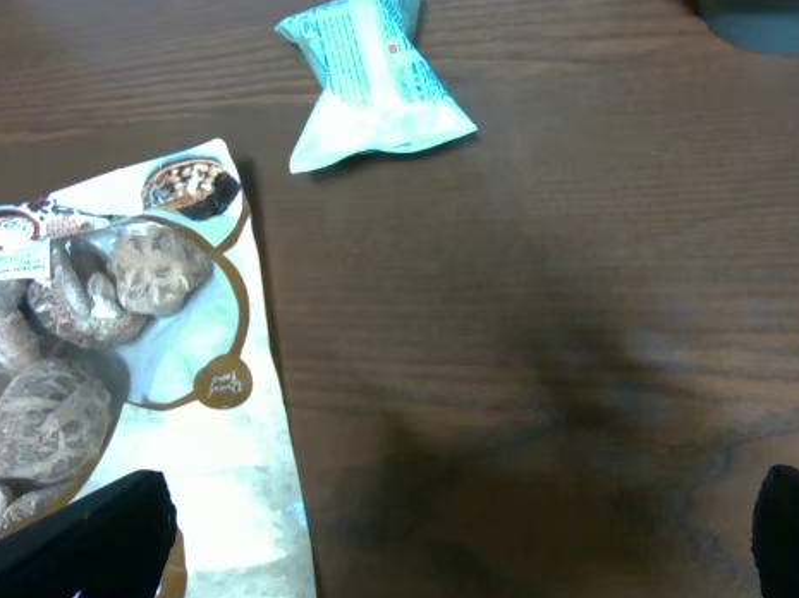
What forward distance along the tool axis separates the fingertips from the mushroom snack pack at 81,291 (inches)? 5.2
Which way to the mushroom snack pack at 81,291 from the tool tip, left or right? left
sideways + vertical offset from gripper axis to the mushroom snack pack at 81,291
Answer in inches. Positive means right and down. -5.6, 0.8
